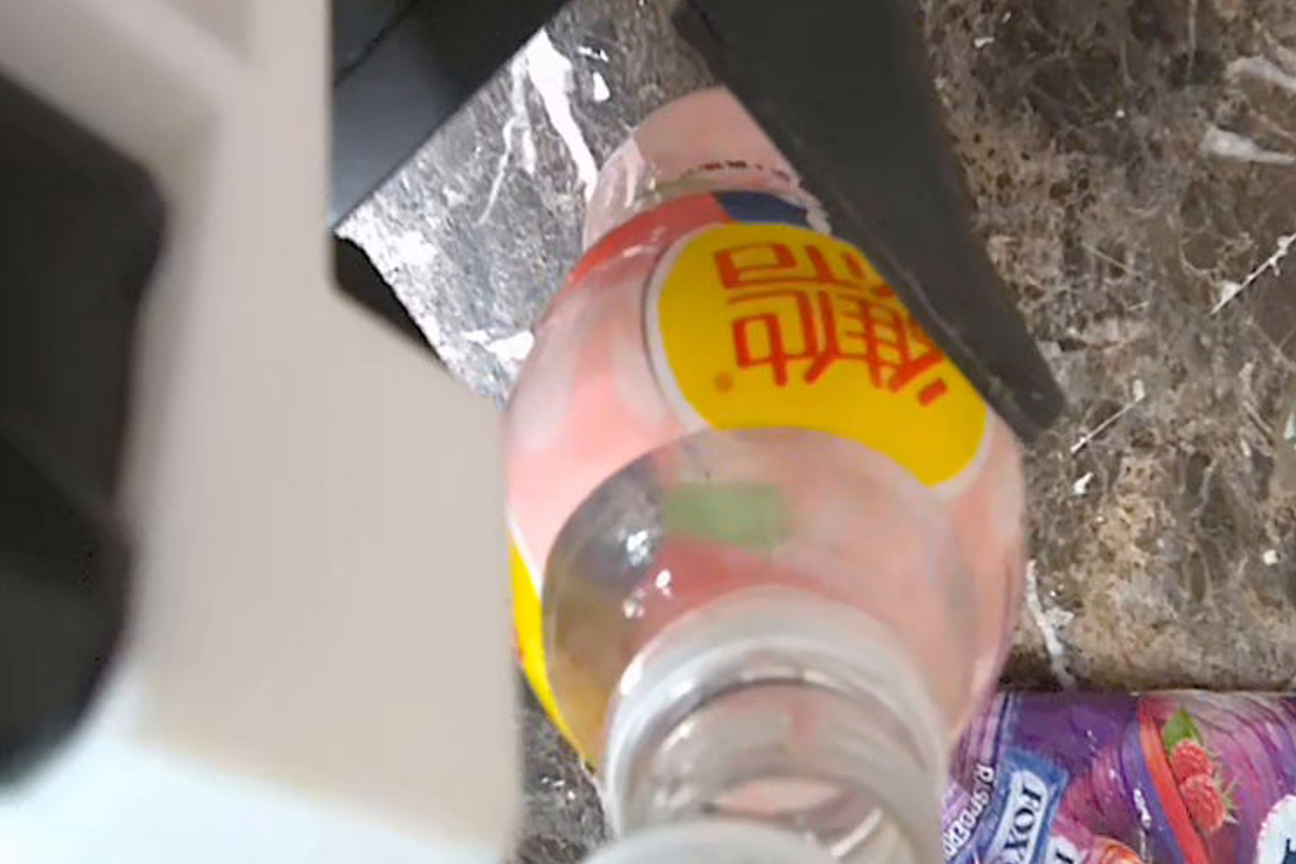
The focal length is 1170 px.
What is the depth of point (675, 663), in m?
0.108
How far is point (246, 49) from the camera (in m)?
0.064
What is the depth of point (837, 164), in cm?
11.5
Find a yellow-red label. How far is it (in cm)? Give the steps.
Position in the image: (781, 329)
Edges: (652, 300), (968, 383)
Apparent size = √((968 - 652)² + (383 - 300)²) = 327 px
Real size ≈ 3.8 cm
Distance = focal length · real size / apparent size = 1170 · 3.8 / 327 = 13.6 cm
